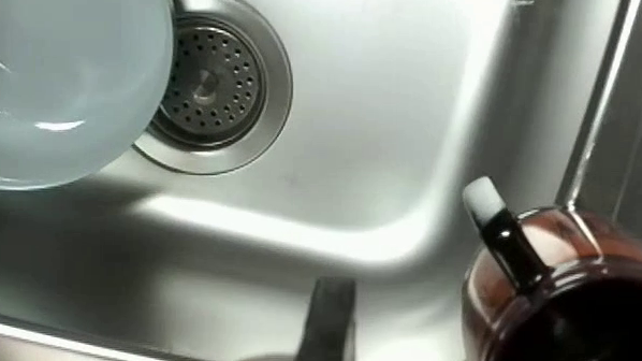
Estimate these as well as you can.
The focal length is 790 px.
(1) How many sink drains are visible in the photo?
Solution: One sink drain is visible.
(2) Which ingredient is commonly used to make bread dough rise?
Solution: Yeast
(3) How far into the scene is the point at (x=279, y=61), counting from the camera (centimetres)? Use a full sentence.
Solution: From the lens, the point at (x=279, y=61) is about 51.3 cm away.
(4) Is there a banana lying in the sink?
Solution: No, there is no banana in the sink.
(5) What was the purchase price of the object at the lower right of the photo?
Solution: The purchase price cannot be determined from the photo.
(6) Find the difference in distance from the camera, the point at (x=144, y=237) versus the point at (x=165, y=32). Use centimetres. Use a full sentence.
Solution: The range offset of the point at (x=144, y=237) beyond the point at (x=165, y=32) is 7.2 cm.
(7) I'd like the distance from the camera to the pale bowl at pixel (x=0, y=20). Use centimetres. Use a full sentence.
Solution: The depth of the pale bowl at pixel (x=0, y=20) is 51.1 cm.
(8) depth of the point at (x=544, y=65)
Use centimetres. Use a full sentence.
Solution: Looking through the camera, the point at (x=544, y=65) is about 48.6 cm away.
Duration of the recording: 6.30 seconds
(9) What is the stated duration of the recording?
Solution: 6.30 seconds
